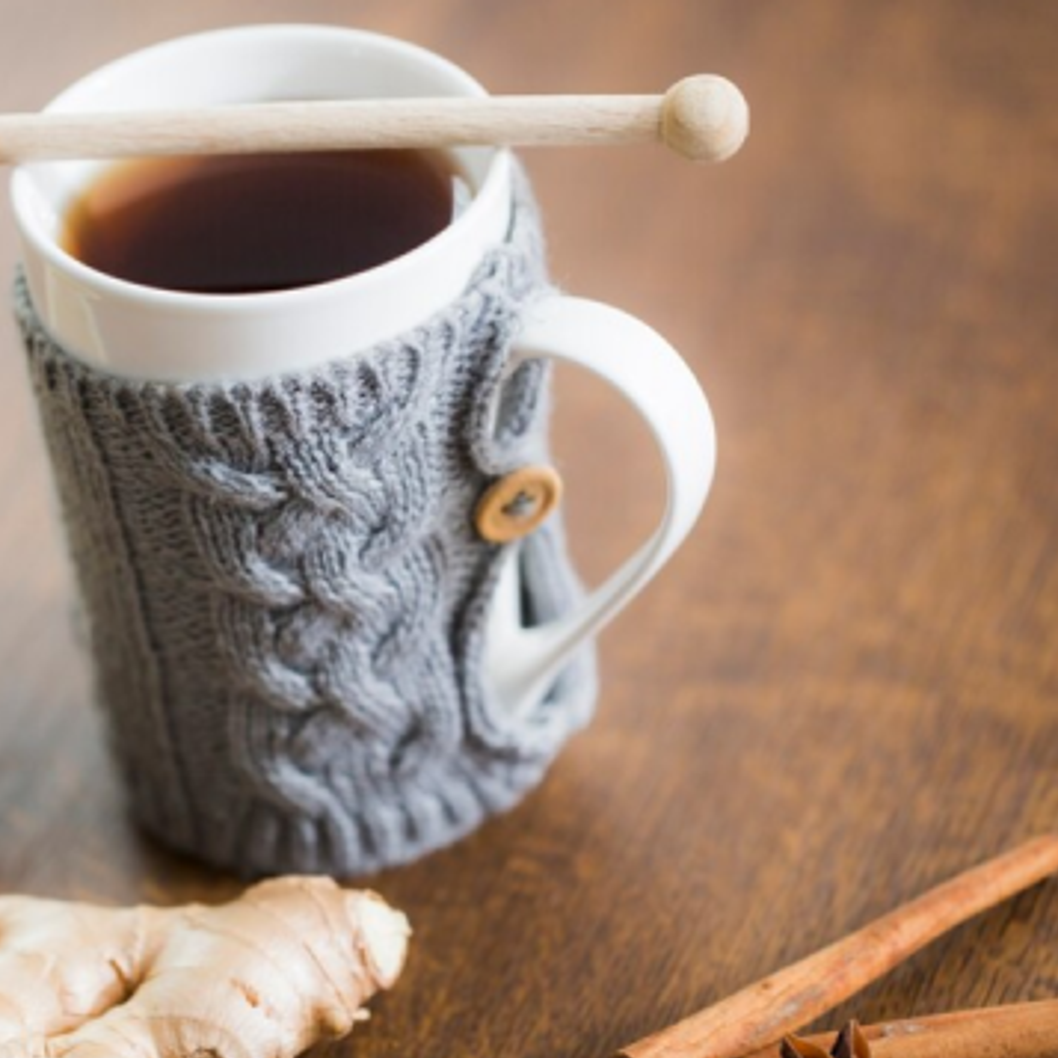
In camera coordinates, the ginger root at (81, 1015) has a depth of 59.5 cm.
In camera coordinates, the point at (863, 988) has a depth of 60.3 cm.
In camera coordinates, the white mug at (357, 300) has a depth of 55.3 cm.
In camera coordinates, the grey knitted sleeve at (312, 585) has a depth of 58.6 cm.
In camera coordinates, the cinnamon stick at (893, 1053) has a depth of 58.0 cm.
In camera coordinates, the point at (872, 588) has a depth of 66.2 cm.
